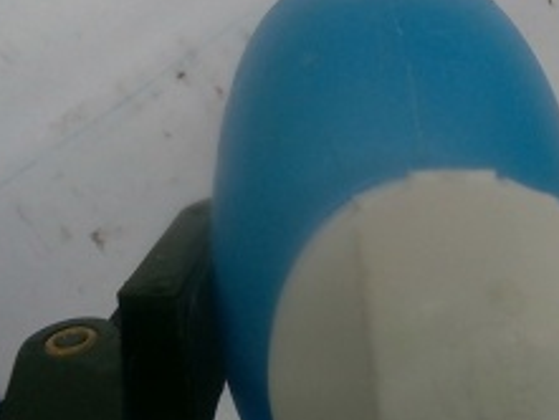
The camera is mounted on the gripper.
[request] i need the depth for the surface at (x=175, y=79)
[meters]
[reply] 0.232 meters
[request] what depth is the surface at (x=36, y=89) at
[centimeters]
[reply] 23.6 centimeters
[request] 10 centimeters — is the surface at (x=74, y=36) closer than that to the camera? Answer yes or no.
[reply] no
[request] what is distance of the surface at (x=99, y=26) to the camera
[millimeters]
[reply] 232 millimeters
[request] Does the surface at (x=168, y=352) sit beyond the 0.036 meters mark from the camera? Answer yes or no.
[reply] yes
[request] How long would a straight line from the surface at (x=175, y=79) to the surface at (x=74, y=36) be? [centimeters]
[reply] 4.5 centimeters
